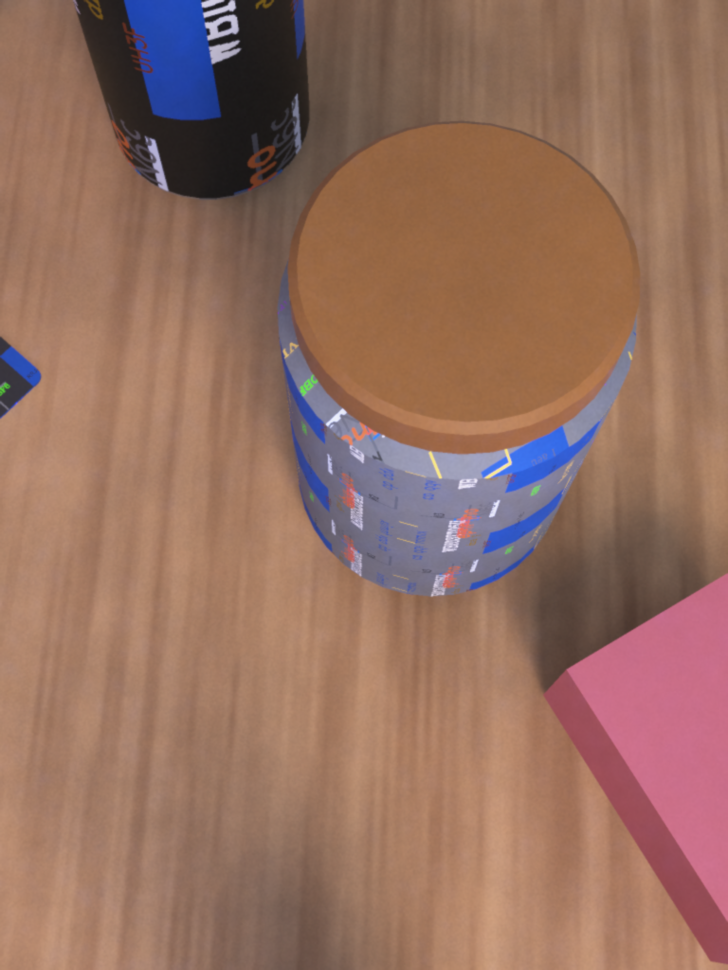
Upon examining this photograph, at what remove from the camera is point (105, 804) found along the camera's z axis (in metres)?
0.34

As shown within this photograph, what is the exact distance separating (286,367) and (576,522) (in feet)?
0.45

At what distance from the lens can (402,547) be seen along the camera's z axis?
12.29 inches

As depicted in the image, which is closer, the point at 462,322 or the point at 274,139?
the point at 462,322

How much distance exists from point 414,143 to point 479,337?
0.05 meters

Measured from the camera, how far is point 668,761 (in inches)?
12.05

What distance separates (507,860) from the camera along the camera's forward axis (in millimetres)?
338

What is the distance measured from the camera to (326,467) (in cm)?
28.8

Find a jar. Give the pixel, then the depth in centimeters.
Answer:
(451,349), 24.5 centimeters

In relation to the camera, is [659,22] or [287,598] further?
[659,22]

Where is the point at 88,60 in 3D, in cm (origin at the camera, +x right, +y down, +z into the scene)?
(-9.6, -14.8, 42.3)

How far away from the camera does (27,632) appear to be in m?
0.36

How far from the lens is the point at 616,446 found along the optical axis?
1.239 ft

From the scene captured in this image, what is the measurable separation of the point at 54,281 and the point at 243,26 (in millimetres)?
111

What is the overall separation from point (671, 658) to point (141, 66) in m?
0.22

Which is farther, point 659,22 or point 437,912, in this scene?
point 659,22

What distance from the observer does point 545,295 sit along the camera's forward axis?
249 millimetres

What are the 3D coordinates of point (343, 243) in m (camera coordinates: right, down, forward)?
(-0.004, -0.050, 0.252)
